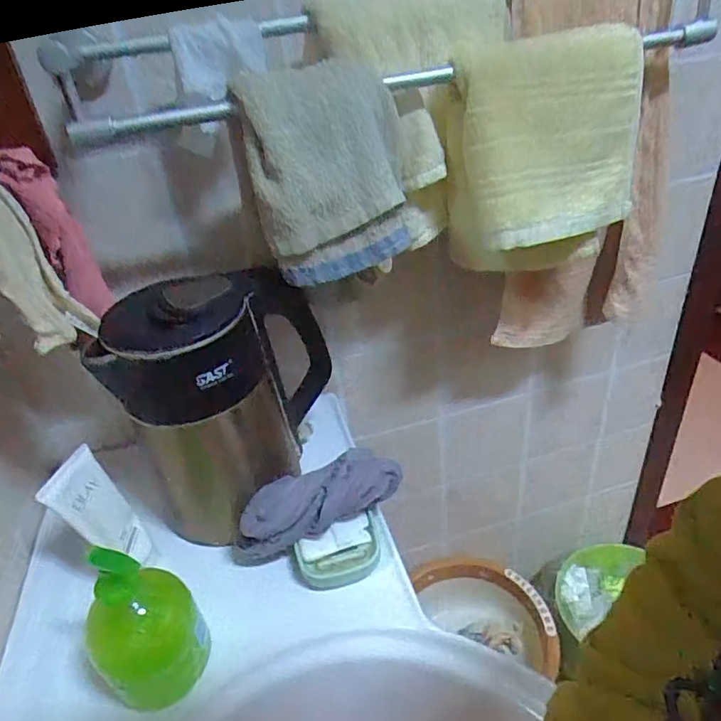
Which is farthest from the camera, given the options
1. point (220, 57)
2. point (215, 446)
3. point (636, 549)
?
point (636, 549)

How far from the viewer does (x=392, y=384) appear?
77.6 cm

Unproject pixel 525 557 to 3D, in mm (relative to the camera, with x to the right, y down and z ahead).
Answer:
(308, 368, 997)

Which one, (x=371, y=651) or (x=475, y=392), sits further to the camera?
(x=475, y=392)

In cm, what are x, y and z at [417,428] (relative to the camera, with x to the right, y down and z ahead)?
(8.6, 10.4, 81.8)

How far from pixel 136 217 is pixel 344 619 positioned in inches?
18.13

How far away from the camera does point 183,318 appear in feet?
1.525

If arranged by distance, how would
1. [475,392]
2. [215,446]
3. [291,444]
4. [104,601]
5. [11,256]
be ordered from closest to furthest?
[11,256], [104,601], [215,446], [291,444], [475,392]

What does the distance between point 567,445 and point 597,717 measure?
684 millimetres

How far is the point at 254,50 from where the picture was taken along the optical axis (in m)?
0.460

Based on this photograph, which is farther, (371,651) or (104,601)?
(371,651)

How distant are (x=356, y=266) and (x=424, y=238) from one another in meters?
0.094

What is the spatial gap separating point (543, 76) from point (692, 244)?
53.6cm

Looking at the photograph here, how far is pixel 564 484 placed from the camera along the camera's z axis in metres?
0.955

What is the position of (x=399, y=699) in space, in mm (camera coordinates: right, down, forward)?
(35, 304, 480)

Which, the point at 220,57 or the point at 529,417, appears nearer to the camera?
the point at 220,57

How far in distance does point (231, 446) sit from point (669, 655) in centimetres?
39.4

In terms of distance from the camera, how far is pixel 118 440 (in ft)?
2.235

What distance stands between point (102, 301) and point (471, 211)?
0.360 m

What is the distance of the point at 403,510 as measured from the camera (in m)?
0.904

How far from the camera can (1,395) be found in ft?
1.961

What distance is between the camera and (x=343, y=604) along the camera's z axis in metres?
0.504

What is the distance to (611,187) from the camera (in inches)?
20.63
